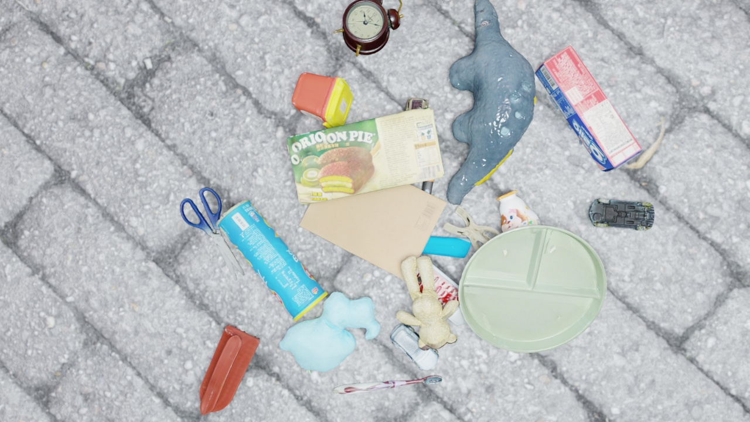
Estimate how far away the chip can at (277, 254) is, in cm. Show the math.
Edges: (229, 209), (312, 308)
Actual size parallel to the image plane: about 21.6 cm
Apparent size = sqrt((312 - 229)^2 + (308 - 209)^2) = 129 px
Focal length: about 540 px
Depth = focal length * actual size / apparent size = 540 * 21.6 / 129 = 90.4 cm
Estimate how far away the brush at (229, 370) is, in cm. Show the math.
Edges: (242, 330), (203, 414)
Actual size parallel to the image plane: about 15.5 cm
Apparent size = sqrt((242 - 203)^2 + (414 - 330)^2) = 93 px
Depth = focal length * actual size / apparent size = 540 * 15.5 / 93 = 90.0 cm
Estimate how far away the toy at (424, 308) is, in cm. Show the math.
Edges: (429, 257), (422, 349)
Actual size parallel to the image plane: about 15.0 cm
Apparent size = sqrt((429 - 422)^2 + (349 - 257)^2) = 92 px
Depth = focal length * actual size / apparent size = 540 * 15.0 / 92 = 88.0 cm
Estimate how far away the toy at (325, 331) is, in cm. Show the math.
Edges: (296, 362), (371, 300)
Actual size parallel to the image plane: about 16.4 cm
Apparent size = sqrt((371 - 296)^2 + (362 - 300)^2) = 97 px
Depth = focal length * actual size / apparent size = 540 * 16.4 / 97 = 91.3 cm
